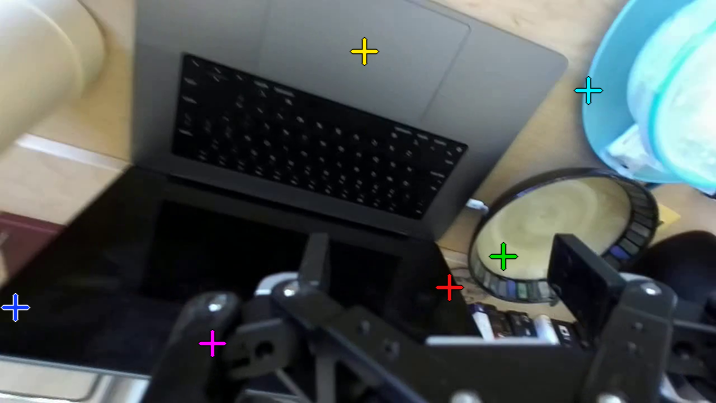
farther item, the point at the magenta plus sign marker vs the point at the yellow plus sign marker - The point at the yellow plus sign marker
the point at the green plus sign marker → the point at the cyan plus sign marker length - 0.214 m
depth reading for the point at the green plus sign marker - 0.506 m
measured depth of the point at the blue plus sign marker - 0.260 m
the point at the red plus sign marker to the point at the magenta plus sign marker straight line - 0.385 m
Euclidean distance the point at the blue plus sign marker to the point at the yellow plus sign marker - 0.313 m
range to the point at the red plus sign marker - 0.449 m
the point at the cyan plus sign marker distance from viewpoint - 0.379 m
